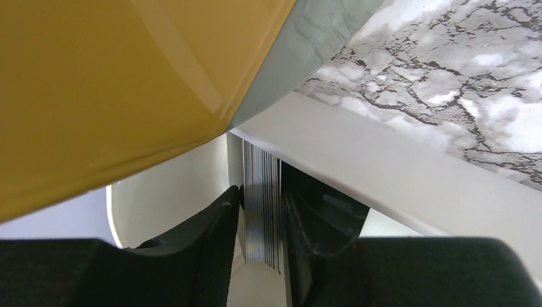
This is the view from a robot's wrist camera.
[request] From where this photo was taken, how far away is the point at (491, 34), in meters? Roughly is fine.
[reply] 0.11 m from the camera.
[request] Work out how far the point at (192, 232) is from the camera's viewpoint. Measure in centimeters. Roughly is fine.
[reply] The point at (192, 232) sits about 8 cm away.
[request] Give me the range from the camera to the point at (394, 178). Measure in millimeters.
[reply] Estimated at 99 mm.
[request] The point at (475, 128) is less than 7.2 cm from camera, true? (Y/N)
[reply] N
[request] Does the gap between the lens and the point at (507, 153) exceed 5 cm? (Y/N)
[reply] Y
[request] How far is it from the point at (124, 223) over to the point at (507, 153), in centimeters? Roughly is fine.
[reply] About 18 cm apart.
